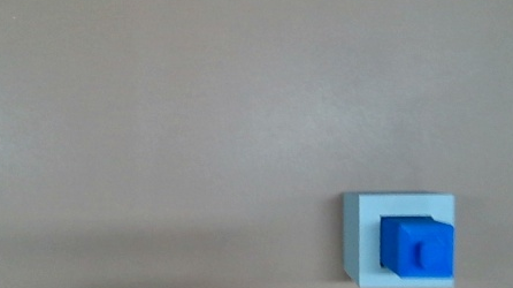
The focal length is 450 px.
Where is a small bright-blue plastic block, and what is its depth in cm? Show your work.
Pixel: (416, 243)
Edges: (381, 247), (453, 247)
Span in the image = 453 - 381 = 72 px
Actual span ≈ 6.2 cm
Distance = focal length * actual span / span in the image = 450 * 6.2 / 72 = 38.8 cm
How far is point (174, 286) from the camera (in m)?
0.519
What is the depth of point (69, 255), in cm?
52.1
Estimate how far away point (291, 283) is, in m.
0.513
